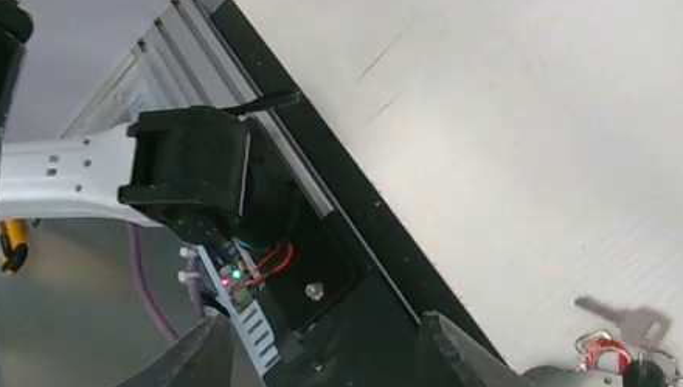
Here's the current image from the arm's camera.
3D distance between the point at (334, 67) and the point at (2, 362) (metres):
0.489
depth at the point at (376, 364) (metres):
0.465
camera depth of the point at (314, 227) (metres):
0.529
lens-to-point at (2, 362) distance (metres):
0.715
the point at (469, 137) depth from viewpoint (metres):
0.483
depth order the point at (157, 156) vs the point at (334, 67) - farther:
point at (334, 67)
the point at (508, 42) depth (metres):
0.489
